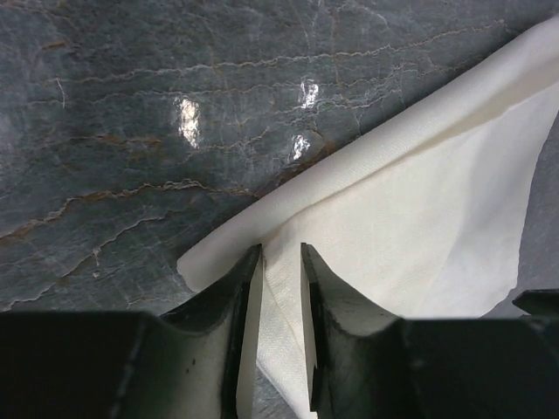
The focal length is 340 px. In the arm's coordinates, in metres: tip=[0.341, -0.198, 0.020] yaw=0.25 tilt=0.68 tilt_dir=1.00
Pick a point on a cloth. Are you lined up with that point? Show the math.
Cloth: pixel (412, 213)
Spot straight below the gripper: (273, 247)
Offset right in the picture ≈ 0.090 m
Offset up in the picture ≈ -0.006 m (measured parallel to the ground, though from here the point appears above the landing spot)
Picture right, in the arm's axes = (cos(yaw), sin(yaw)) = (cos(0.25), sin(0.25)) = (0.969, 0.247)
Picture up, in the arm's axes = (-sin(yaw), cos(yaw)) = (-0.247, 0.969)
Move = offset right × picture right + offset up × picture up = 0.090 × (0.969, 0.247) + (-0.006) × (-0.247, 0.969) = (0.089, 0.016) m
Target = tip + move = (0.341, -0.198) + (0.089, 0.016) = (0.430, -0.182) m
Length of the move = √(0.089² + 0.016²) = 0.090 m
Lined up (within 0.02 m)? 0.090 ≥ 0.02, so no
